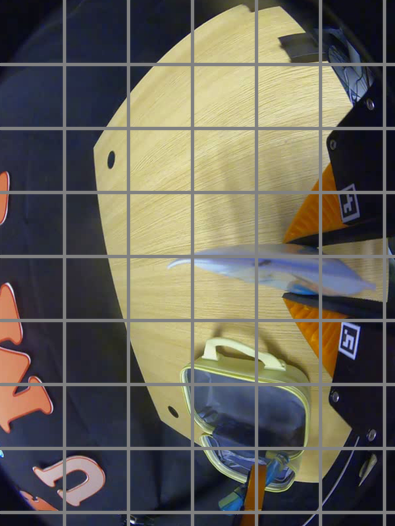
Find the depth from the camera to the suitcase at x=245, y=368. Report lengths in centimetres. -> roughly 29.1 centimeters
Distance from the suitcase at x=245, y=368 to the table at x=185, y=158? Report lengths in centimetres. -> roughly 37.7 centimeters
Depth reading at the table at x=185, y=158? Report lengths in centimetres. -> roughly 35.2 centimeters
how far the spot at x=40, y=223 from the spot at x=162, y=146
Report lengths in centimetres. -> roughly 40.5 centimeters
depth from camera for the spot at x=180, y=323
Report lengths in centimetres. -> roughly 45.4 centimeters
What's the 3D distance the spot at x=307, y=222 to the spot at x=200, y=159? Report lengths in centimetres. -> roughly 28.4 centimeters
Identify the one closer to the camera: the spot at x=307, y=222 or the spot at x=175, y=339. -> the spot at x=307, y=222
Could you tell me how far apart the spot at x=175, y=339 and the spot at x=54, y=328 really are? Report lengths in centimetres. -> roughly 36.4 centimeters
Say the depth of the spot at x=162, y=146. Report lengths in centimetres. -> roughly 38.4 centimeters
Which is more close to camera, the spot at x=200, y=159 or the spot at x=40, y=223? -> the spot at x=200, y=159
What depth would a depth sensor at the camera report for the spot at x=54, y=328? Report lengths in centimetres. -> roughly 40.2 centimeters
